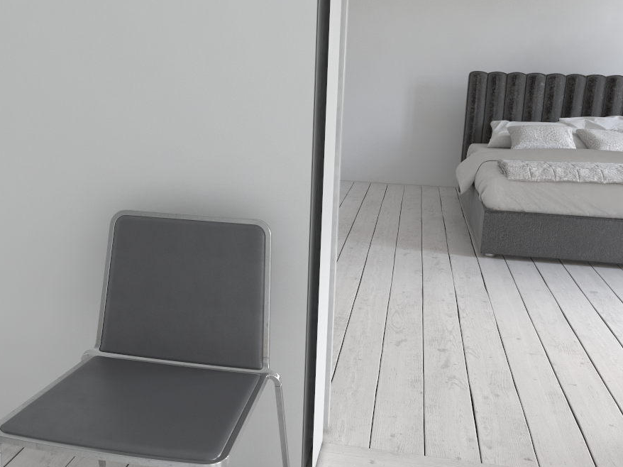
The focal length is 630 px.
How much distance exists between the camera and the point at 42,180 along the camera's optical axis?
1724 mm

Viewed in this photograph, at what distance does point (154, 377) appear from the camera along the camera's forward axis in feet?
4.82

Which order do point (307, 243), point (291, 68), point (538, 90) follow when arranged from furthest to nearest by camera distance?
point (538, 90)
point (307, 243)
point (291, 68)

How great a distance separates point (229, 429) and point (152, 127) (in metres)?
0.80

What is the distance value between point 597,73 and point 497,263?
121 inches

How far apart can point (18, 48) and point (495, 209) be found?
3060 mm

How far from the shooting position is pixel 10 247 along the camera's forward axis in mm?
1793

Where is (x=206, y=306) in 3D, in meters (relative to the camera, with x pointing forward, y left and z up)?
(1.55, 0.26, -0.18)

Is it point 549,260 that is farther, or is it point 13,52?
point 549,260

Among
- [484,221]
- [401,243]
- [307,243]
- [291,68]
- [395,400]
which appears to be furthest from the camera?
[401,243]

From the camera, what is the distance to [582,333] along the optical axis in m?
2.95

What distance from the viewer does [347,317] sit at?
3028 millimetres

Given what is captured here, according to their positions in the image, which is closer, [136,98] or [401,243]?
[136,98]

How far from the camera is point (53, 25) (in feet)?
5.28

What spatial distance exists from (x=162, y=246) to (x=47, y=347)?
59 centimetres

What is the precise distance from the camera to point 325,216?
1.69 metres

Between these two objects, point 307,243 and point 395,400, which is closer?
point 307,243

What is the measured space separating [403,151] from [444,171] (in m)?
0.47

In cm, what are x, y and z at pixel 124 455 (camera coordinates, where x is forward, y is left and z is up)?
(116, 35, -41)

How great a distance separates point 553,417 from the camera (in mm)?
2224

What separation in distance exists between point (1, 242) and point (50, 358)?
0.37 m

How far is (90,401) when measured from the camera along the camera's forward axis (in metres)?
1.34

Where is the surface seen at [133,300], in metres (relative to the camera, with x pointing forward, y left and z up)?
(1.58, 0.45, -0.17)
